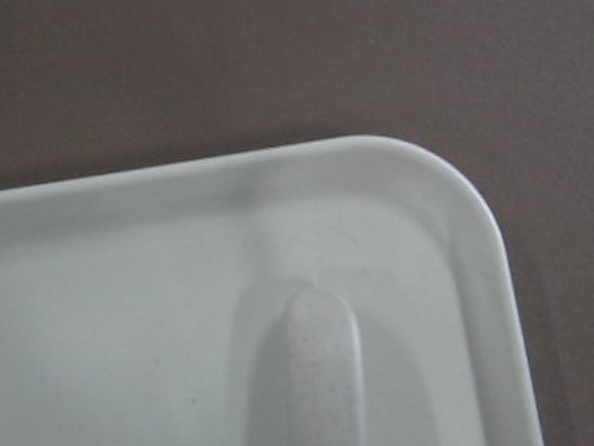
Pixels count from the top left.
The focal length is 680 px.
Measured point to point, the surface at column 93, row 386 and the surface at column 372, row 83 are 103mm apart.
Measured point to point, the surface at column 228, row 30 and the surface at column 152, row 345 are 82mm apart.
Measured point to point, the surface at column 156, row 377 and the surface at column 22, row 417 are 32mm apart.
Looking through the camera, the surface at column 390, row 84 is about 178mm away.
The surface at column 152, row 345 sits 164mm from the camera.
